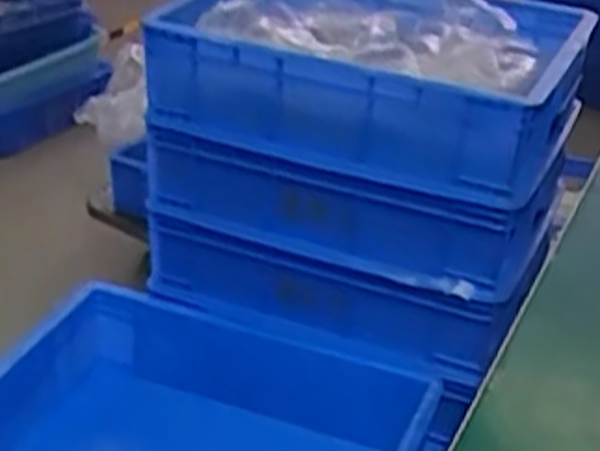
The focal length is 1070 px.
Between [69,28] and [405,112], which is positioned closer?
[405,112]

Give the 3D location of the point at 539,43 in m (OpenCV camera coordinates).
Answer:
(0.267, -0.203, 1.188)

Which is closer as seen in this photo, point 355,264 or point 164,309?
point 355,264

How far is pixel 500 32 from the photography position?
1092 millimetres

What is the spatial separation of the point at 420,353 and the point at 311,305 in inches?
5.02

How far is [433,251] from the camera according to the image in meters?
1.036

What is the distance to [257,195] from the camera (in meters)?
1.093

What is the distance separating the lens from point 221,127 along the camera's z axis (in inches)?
42.21

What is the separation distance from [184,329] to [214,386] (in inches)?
2.85

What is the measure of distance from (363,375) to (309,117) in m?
0.282

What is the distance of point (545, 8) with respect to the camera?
1.138m

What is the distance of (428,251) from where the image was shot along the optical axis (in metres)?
1.039

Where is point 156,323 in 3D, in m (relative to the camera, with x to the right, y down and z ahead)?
(-0.158, 0.109, 1.181)

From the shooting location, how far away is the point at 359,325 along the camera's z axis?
3.624 feet

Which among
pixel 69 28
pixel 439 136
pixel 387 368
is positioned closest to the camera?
pixel 439 136

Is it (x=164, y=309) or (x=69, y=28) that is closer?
(x=164, y=309)

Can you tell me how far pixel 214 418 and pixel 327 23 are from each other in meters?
0.455

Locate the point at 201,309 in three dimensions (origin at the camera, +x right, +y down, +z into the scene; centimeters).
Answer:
(-10.8, 9.2, 117.2)

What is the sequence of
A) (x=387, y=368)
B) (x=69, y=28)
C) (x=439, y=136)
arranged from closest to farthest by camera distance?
(x=439, y=136) → (x=387, y=368) → (x=69, y=28)

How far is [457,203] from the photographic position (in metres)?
1.007

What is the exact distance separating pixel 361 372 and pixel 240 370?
0.140 meters

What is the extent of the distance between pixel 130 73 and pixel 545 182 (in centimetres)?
99.7

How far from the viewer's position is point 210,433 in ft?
3.909
